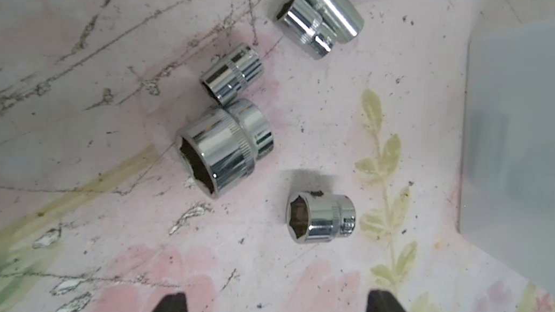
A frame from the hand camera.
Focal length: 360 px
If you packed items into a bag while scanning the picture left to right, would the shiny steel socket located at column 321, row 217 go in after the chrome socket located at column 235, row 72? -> yes
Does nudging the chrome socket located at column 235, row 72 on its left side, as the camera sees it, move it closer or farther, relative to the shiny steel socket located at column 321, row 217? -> closer
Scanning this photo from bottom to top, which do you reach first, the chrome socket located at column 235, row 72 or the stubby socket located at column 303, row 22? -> the chrome socket
